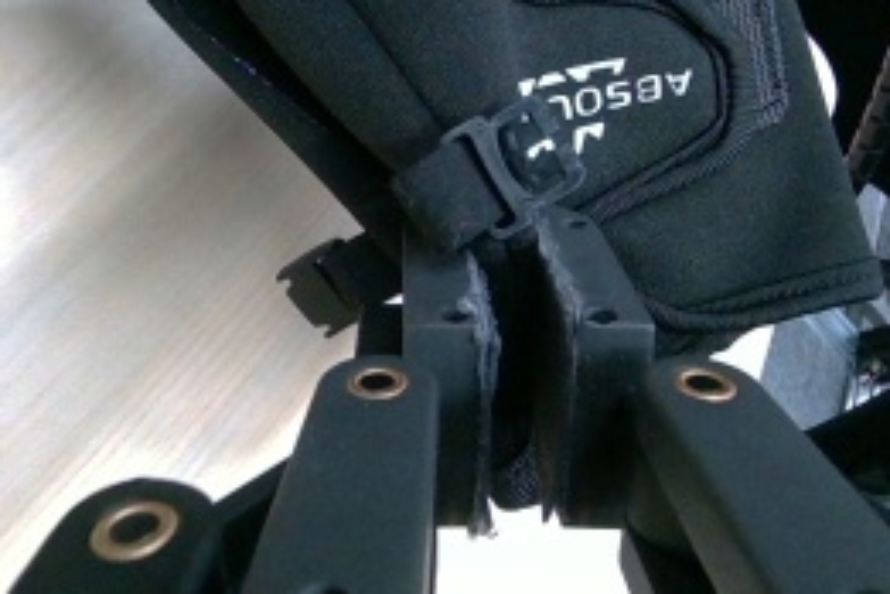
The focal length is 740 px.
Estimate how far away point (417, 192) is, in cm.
8.8
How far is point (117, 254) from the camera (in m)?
0.165
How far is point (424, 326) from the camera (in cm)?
7.9
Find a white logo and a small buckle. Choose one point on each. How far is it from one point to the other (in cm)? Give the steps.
White logo: at (588, 97), depth ≈ 10.6 cm
Small buckle: at (523, 199), depth ≈ 9.2 cm
Difference in the image plane ≈ 1.9 cm
Depth difference = 10.6 - 9.2 = 1.4 cm
Distance = √(difference in the image plane² + depth difference²) = √(1.9² + 1.4²) = 2.4 cm
